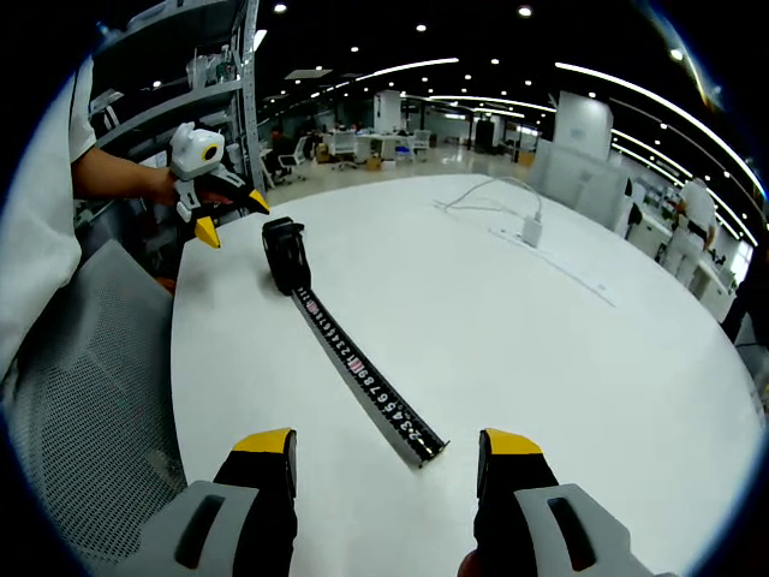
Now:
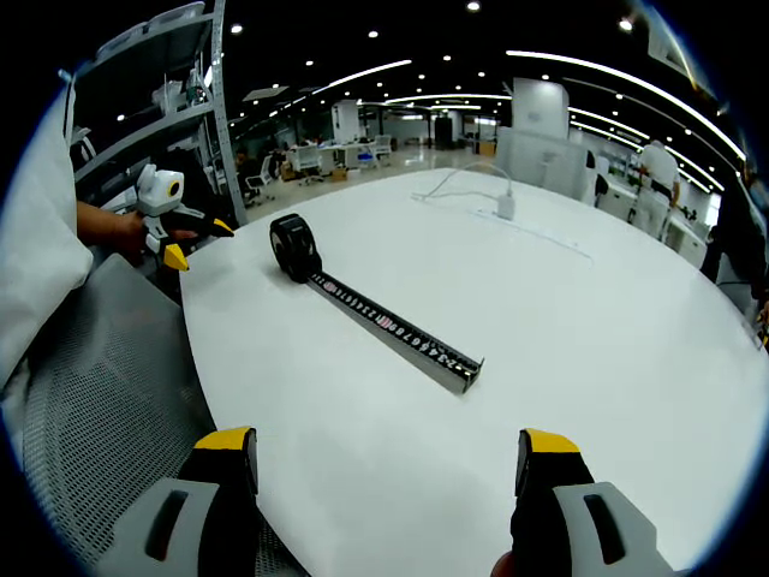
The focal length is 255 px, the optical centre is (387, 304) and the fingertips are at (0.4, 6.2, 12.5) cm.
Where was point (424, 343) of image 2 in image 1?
[391, 402]
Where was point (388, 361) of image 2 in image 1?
[349, 412]
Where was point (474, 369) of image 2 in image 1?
[437, 447]
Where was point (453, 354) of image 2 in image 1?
[419, 423]
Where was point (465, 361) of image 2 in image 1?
[430, 435]
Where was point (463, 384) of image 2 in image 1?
[420, 461]
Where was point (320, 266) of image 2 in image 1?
[308, 279]
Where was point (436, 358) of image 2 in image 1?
[399, 424]
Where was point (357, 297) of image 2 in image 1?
[335, 327]
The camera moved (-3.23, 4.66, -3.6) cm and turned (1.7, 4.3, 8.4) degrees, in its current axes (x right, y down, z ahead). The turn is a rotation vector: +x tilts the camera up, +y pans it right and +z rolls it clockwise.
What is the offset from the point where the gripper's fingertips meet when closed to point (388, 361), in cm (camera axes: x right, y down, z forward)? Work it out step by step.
Same point in image 1: (349, 412)
Lens distortion: too large to triangulate
Estimated depth ≈ 22.3 cm
Right of the camera = (x - centre x) · depth / focal length = (388 - 387) · 22.3 / 255 = 0.1 cm
Down from the camera = (y - centre y) · depth / focal length = (361 - 304) · 22.3 / 255 = 5.0 cm
From the fingertips = (right, down, depth) - fingertips = (0.1, 5.0, 22.3) - (0.4, 6.2, 12.5) = (-0.3, -1.2, 9.8) cm
Is that point where the fingertips would close? no
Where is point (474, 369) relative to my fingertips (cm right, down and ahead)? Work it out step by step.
Same point in image 1: (437, 447)
Lens distortion: too large to triangulate
Estimated depth ≈ 19.1 cm
Right of the camera ≈ 6.9 cm
Down from the camera ≈ 5.2 cm
From the fingertips = (right, down, depth) - fingertips = (6.9, 5.2, 19.1) - (0.4, 6.2, 12.5) = (6.5, -1.0, 6.6) cm
Is that point where the fingertips would close? no
